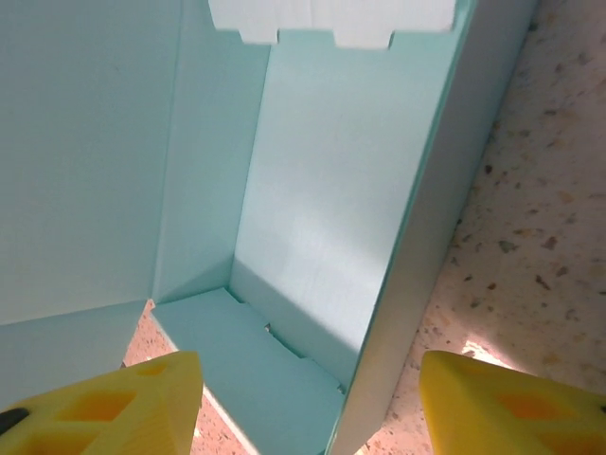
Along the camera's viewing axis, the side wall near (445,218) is 0.095 m out.
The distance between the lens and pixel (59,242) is 0.118 m.
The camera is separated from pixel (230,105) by 0.148 m.
